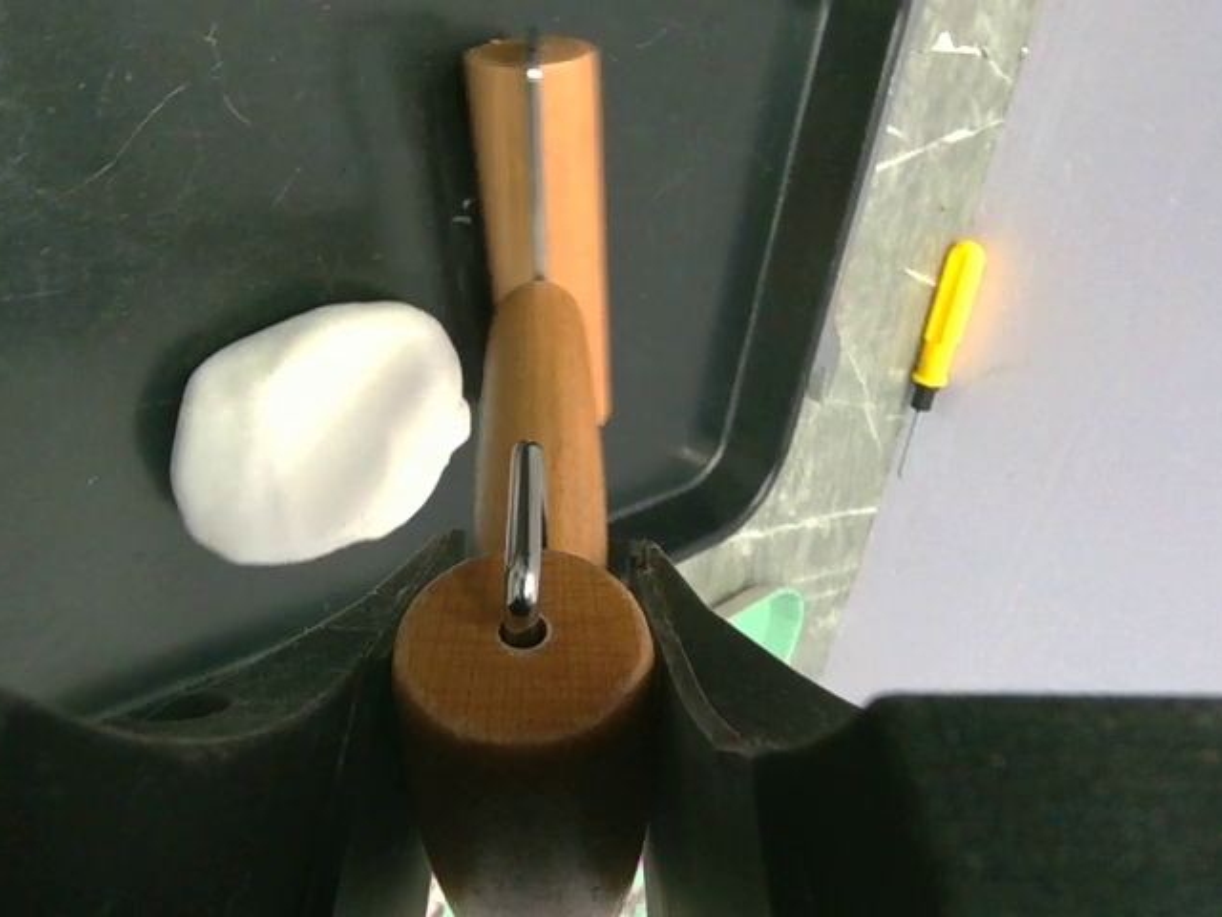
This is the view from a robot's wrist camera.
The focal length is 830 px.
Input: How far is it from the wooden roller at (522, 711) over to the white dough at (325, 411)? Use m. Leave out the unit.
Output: 0.138
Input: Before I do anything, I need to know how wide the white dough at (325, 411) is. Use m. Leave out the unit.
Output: 0.080
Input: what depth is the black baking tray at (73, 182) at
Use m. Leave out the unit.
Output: 0.156
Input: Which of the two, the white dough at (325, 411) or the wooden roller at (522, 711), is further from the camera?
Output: white dough
